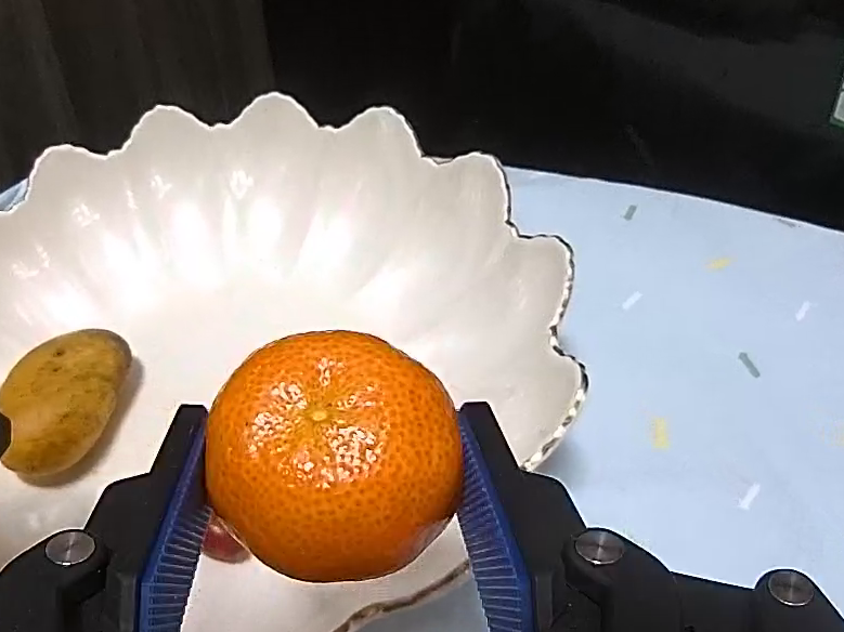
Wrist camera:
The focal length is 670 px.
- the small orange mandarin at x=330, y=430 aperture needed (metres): 0.039
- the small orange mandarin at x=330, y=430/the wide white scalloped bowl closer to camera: small orange mandarin
